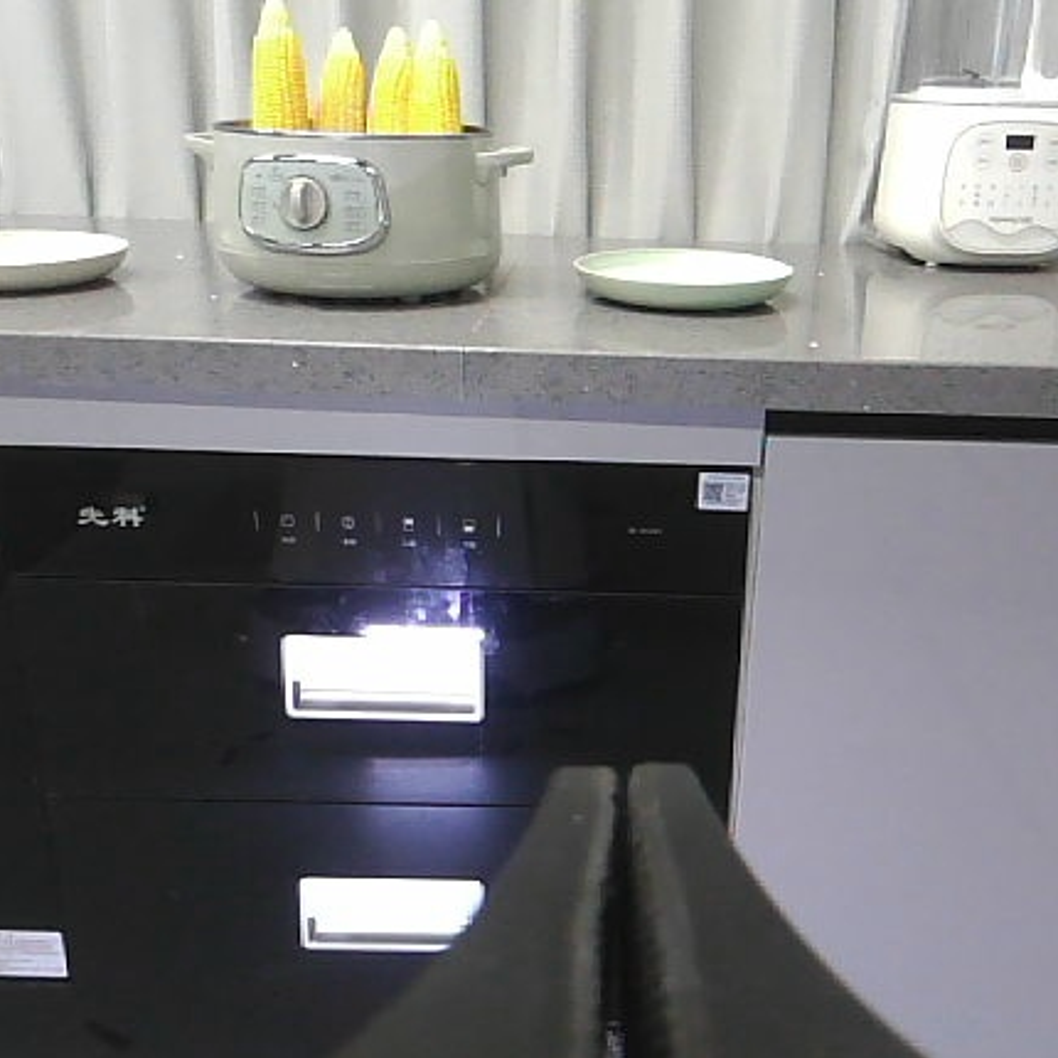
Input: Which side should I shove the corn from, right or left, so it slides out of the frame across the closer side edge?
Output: right
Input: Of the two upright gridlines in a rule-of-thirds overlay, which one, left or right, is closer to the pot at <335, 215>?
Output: left
